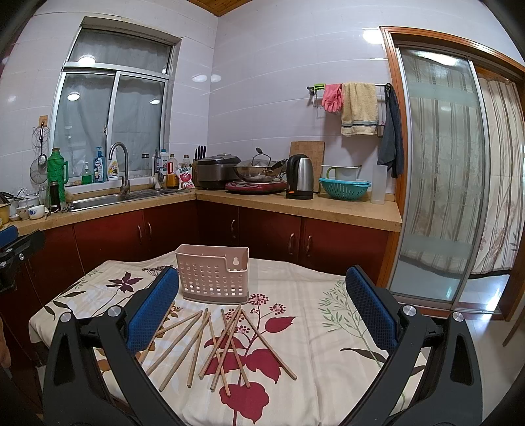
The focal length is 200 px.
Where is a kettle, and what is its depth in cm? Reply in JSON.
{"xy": [299, 169], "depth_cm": 99.0}
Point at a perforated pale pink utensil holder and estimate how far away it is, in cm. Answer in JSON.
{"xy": [212, 274], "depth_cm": 47.6}
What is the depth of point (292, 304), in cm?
50.4
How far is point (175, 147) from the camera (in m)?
1.64
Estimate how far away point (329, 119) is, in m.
1.23
